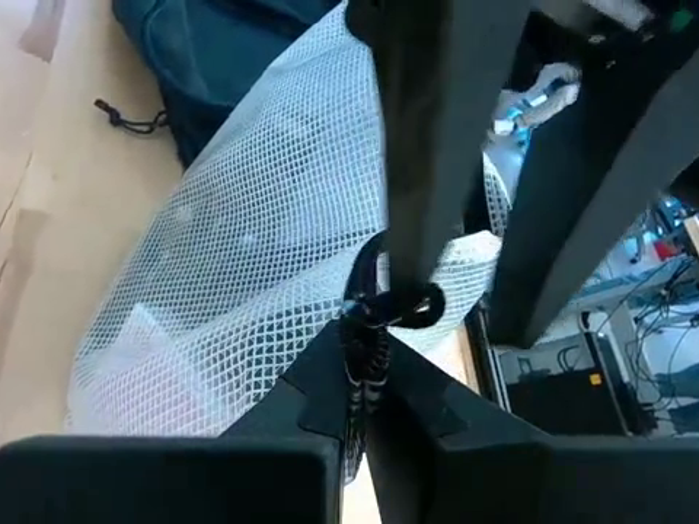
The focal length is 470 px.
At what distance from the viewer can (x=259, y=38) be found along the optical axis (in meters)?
0.389

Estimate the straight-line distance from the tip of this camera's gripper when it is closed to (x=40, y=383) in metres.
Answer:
0.200

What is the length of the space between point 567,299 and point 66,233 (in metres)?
0.268

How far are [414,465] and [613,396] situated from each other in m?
2.385

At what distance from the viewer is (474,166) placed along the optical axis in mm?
84

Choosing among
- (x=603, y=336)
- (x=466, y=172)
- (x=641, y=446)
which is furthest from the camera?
(x=603, y=336)

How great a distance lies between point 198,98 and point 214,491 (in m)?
0.310

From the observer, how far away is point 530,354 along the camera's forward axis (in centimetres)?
239.0

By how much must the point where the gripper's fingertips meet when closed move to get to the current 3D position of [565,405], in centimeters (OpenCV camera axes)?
(97.4, 63.2, 208.9)

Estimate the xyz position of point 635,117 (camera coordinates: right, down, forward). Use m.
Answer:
(0.052, -0.027, 0.090)

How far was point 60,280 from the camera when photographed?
250 mm

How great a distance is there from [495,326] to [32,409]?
230mm

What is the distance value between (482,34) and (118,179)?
0.909ft

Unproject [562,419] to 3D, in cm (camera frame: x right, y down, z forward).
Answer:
(96.5, 71.7, 219.9)

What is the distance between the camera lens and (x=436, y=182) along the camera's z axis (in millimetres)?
83

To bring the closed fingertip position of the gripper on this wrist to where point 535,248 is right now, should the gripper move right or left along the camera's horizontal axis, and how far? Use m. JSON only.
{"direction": "right", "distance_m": 0.033}

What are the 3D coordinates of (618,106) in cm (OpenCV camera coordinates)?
(5.3, -3.1, 9.6)

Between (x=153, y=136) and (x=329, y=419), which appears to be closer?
(x=329, y=419)

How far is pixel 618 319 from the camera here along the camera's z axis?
2614 mm

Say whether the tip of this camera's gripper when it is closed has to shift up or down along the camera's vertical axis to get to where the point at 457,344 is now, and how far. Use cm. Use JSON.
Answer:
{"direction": "down", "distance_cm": 6.8}

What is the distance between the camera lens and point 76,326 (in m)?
0.247

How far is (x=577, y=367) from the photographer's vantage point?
7.287 feet

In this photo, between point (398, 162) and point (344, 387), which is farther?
point (398, 162)

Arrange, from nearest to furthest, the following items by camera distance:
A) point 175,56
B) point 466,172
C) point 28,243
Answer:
point 466,172, point 28,243, point 175,56

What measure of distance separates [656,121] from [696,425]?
10.020 feet

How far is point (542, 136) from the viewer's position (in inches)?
4.66

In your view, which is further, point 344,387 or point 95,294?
point 95,294
